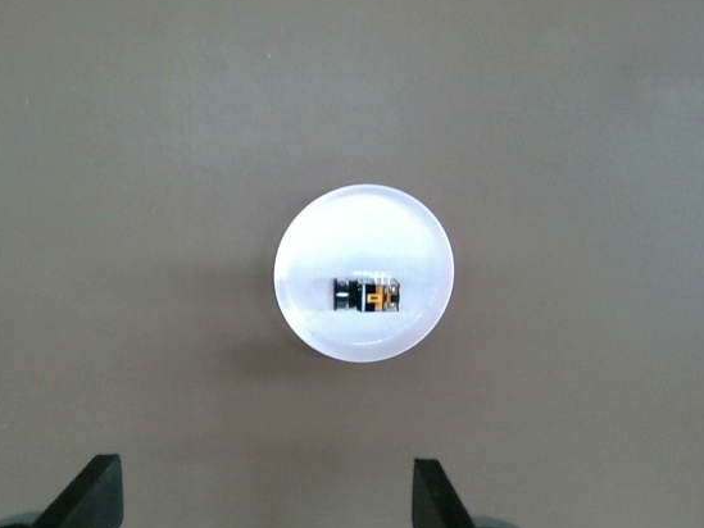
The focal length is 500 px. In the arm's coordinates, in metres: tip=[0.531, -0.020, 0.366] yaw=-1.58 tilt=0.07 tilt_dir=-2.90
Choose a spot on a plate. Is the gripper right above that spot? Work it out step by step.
Plate: pixel (319, 231)
Where the gripper would land: (284, 285)
Error right in the image ≈ 0.037 m
Error up in the image ≈ 0.055 m
Image right, in the arm's axes = (cos(yaw), sin(yaw)) = (cos(-1.58), sin(-1.58)) = (-0.009, -1.000)
Image up, in the arm's axes = (-sin(yaw), cos(yaw)) = (1.000, -0.009)
Move = error right · image right + error up · image up = 0.037 · (-0.009, -1.000) + 0.055 · (1.000, -0.009) = (0.055, -0.037) m
Goal = tip + move = (0.531, -0.020) + (0.055, -0.037) = (0.586, -0.057) m
Length of the move = √(0.055² + (-0.037)²) = 0.066 m
Lined up (within 0.02 m)? 0.066 ≥ 0.02, so no
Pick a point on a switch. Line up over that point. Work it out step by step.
Switch: pixel (369, 296)
Where the gripper would land: (284, 285)
Error right in the image ≈ 0.085 m
Error up in the image ≈ -0.008 m
Image right, in the arm's axes = (cos(yaw), sin(yaw)) = (cos(-1.58), sin(-1.58)) = (-0.009, -1.000)
Image up, in the arm's axes = (-sin(yaw), cos(yaw)) = (1.000, -0.009)
Move = error right · image right + error up · image up = 0.085 · (-0.009, -1.000) + (-0.008) · (1.000, -0.009) = (-0.009, -0.085) m
Goal = tip + move = (0.531, -0.020) + (-0.009, -0.085) = (0.522, -0.105) m
Length of the move = √((-0.009)² + (-0.085)²) = 0.085 m
Lined up before moving (within 0.02 m)? 0.085 ≥ 0.02, so no
